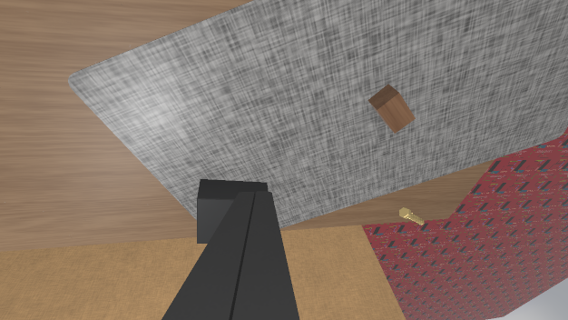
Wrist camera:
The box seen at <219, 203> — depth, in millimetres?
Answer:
In this image, the depth of the box seen at <219, 203> is roughly 273 millimeters.
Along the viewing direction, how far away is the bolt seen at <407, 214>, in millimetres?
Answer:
The bolt seen at <407, 214> is at a depth of 377 millimeters.
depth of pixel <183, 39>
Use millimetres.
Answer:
The estimated depth of pixel <183, 39> from the camera is 196 millimeters.
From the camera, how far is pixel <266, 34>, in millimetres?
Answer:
From the look of it, pixel <266, 34> is 202 millimeters from the camera.
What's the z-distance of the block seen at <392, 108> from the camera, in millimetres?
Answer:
Relative to the camera, the block seen at <392, 108> sits at a depth of 240 millimeters.
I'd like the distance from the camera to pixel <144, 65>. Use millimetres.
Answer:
Pixel <144, 65> appears at a camera distance of 204 millimeters.
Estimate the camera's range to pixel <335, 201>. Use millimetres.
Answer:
The z-distance from the camera to pixel <335, 201> is 352 millimeters.
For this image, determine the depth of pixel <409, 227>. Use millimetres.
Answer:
Pixel <409, 227> appears at a camera distance of 2008 millimeters.
